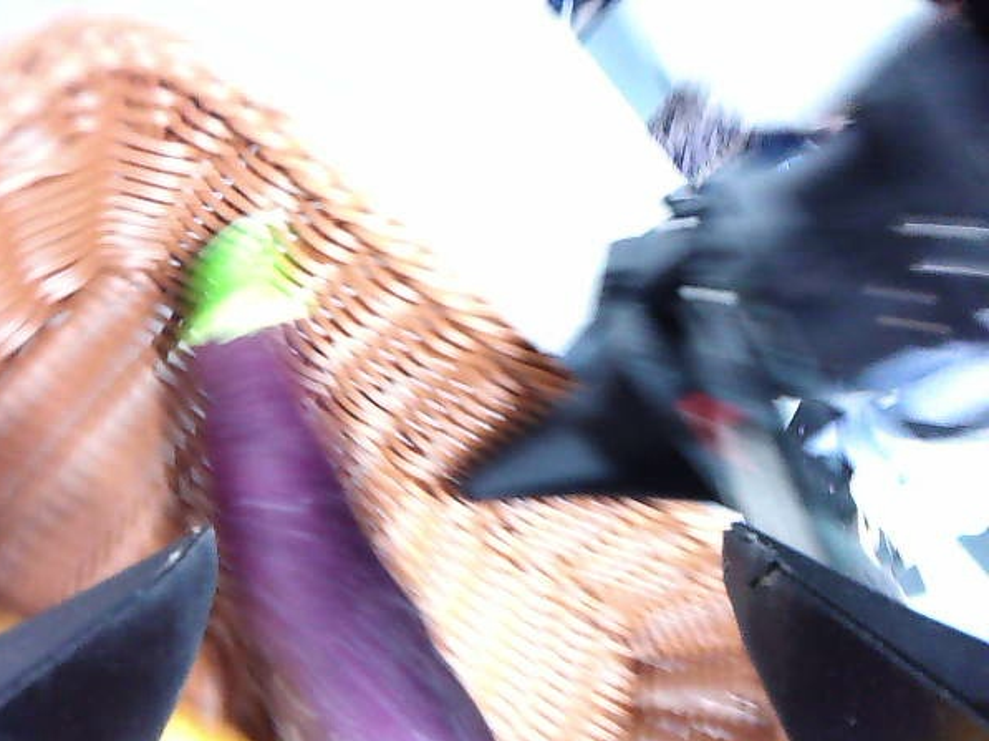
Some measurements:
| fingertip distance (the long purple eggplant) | 39 mm. |
